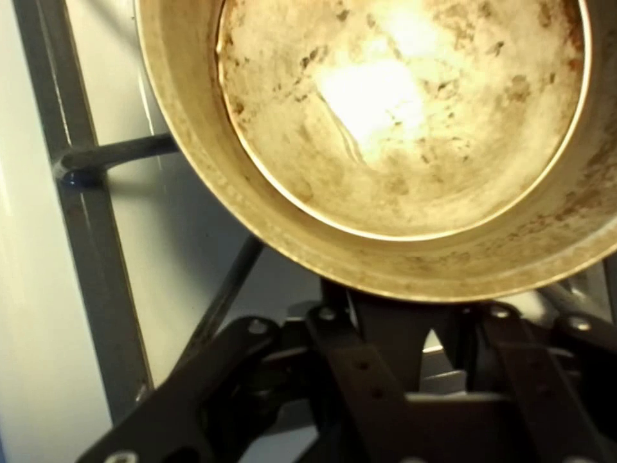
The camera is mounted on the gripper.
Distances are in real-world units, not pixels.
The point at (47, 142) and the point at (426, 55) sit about 0.159 meters from each other.
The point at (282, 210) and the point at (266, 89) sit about 0.047 meters from each other.
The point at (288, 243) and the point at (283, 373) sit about 0.034 meters from each other.
